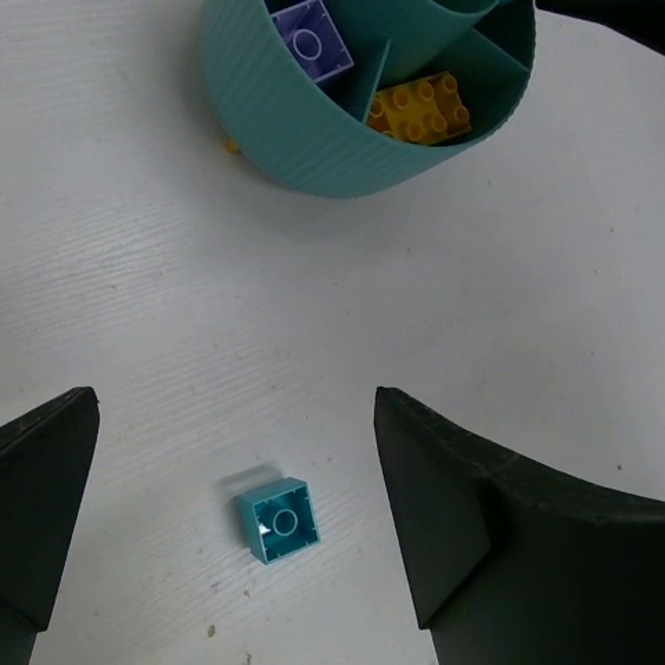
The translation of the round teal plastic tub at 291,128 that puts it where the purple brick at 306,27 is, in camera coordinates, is 0.6 cm right, 4.2 cm up and 0.4 cm back.
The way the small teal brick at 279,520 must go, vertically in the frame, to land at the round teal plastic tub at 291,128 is up.
